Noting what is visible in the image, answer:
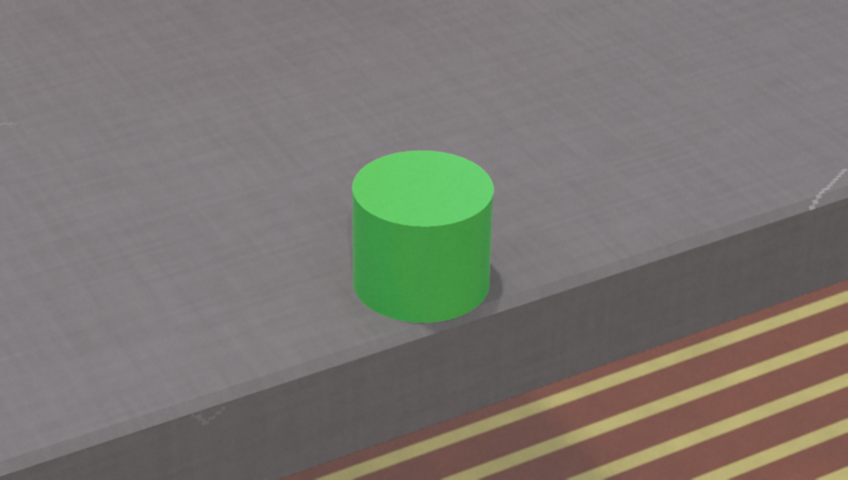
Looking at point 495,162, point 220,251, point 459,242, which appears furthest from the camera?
point 495,162

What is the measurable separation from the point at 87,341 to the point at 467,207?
0.087 metres

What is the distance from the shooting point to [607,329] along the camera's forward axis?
455 millimetres

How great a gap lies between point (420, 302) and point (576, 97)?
0.358ft

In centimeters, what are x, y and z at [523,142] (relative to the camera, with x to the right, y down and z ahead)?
(2.5, -2.5, 49.1)

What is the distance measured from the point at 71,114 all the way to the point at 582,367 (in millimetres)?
149

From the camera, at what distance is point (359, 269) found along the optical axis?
42.9cm

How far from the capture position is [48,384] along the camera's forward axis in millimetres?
406

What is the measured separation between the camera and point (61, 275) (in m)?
0.439

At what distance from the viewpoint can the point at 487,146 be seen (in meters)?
0.489

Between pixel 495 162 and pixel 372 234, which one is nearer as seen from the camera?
pixel 372 234

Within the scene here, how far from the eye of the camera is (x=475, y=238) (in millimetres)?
420

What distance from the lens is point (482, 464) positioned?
163.3cm

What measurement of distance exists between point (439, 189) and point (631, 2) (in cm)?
15.5

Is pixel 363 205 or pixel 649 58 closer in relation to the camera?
pixel 363 205

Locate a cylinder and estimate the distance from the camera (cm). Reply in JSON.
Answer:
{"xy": [422, 236], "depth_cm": 41.4}

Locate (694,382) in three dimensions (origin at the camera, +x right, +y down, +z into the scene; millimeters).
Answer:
(242, 127, 1730)

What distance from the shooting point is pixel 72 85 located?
512mm
